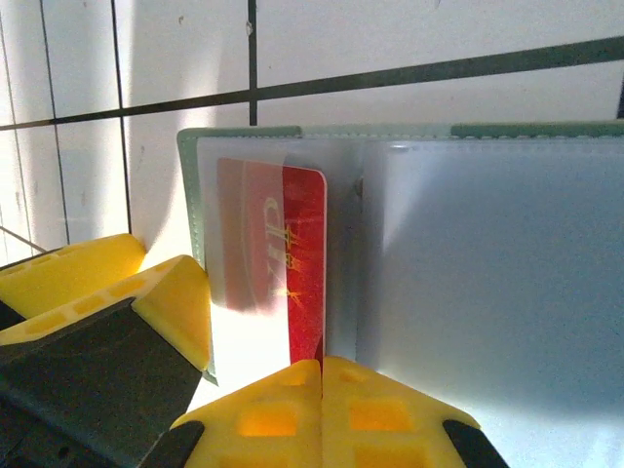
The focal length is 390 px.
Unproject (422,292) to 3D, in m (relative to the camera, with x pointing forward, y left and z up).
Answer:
(0.090, -0.026, -0.013)

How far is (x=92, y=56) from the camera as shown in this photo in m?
0.203

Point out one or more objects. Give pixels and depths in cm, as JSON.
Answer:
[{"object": "card holder", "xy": [487, 253], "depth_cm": 7.9}, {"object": "red card", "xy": [304, 272], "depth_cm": 10.2}]

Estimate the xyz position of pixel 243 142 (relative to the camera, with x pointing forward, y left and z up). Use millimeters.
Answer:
(114, 20, 28)

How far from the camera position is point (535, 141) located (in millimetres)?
71

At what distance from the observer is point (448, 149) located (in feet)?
0.262

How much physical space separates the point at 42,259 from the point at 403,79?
170 mm

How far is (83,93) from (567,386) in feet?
0.837

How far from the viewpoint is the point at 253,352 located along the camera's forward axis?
0.131 metres

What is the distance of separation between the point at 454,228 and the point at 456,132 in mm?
22

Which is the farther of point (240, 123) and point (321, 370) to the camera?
point (240, 123)

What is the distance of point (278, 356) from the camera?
0.390ft

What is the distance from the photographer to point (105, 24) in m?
0.188

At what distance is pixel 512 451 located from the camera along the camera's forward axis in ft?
0.282

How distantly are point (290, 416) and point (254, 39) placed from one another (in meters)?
0.111

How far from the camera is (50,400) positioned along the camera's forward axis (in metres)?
0.094

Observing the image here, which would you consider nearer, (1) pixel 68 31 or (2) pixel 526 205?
(2) pixel 526 205

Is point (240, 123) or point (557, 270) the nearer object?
point (557, 270)
